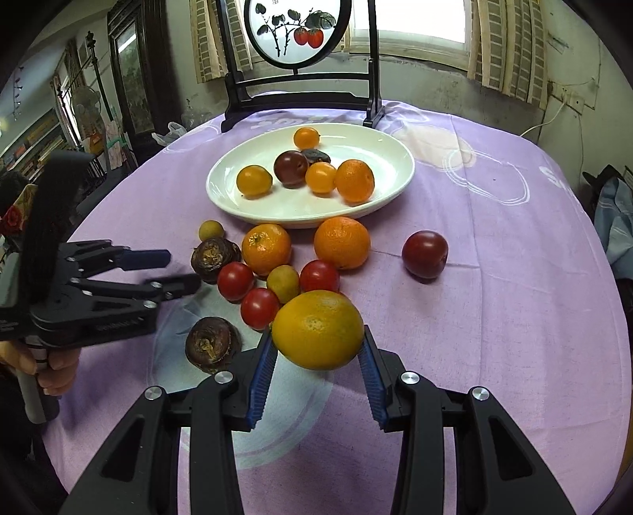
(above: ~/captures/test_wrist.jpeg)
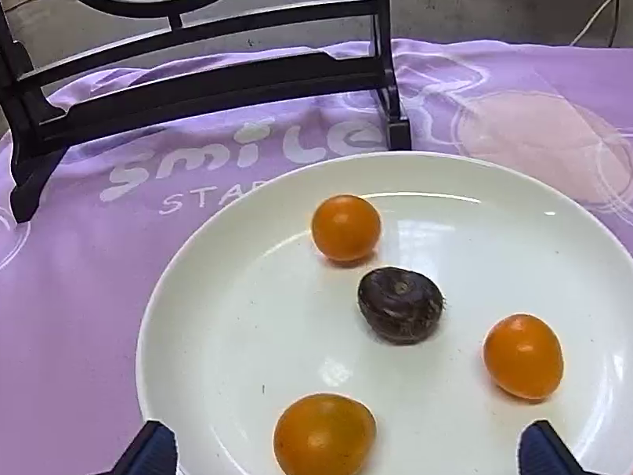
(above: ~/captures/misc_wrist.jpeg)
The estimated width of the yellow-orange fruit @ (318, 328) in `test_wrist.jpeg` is 0.04 m.
